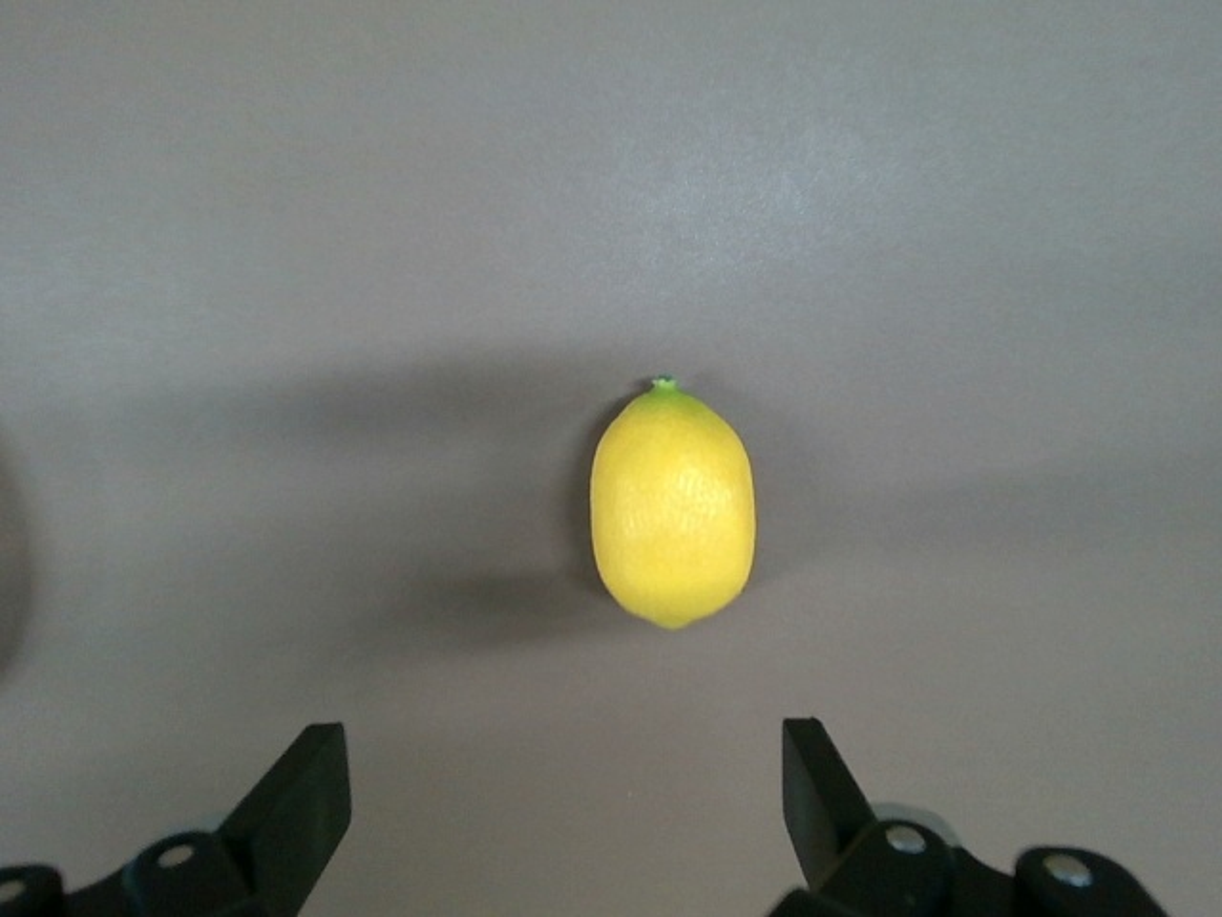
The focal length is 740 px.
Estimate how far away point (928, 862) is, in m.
0.099
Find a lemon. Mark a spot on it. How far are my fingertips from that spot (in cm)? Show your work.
Where the fingertips would meet: pixel (567, 730), depth ≈ 16.4 cm
Lemon: pixel (673, 491), depth ≈ 25.3 cm
Forward = object depth − fingertip depth = 25.3 − 16.4 = 8.9 cm
Right of the fingertips ≈ 3.0 cm
Down from the fingertips ≈ -4.9 cm
Distance = √(forward² + right² + down²) = √(8.9² + 3.0² + (-4.9)²) = 10.6 cm
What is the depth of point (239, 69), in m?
0.273
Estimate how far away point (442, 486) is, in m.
0.309
